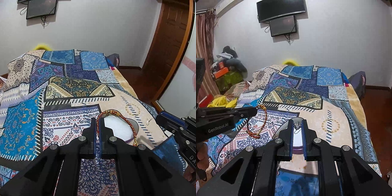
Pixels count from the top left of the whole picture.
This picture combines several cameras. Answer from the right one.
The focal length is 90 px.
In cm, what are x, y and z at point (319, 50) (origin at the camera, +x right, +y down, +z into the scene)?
(37.0, -71.2, 122.4)

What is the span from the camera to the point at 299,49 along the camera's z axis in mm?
1275

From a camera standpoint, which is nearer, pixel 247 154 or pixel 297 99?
pixel 247 154

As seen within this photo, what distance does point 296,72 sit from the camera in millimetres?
779

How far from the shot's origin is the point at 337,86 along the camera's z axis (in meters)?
0.584

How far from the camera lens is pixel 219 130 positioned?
8.2 centimetres

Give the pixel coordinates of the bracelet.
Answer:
[264,118]

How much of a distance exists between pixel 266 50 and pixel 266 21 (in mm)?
512

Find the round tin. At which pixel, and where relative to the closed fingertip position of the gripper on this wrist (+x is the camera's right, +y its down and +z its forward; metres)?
[297, 140], offset (0.006, 0.061, 0.076)

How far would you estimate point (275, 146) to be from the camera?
68 millimetres

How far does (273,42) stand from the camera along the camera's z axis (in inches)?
50.07

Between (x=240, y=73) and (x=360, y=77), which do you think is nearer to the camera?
(x=360, y=77)

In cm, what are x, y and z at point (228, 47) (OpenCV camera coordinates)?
(-134.3, -105.0, 134.6)

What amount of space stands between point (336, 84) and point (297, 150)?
1.810 feet

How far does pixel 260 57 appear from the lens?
1449 millimetres

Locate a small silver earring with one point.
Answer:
[297,125]

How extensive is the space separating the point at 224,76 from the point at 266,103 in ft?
4.671

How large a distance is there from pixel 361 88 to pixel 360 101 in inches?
8.14

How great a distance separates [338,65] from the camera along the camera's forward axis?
1.290 m

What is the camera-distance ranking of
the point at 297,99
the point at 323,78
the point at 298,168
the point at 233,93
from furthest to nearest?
the point at 233,93 → the point at 323,78 → the point at 297,99 → the point at 298,168
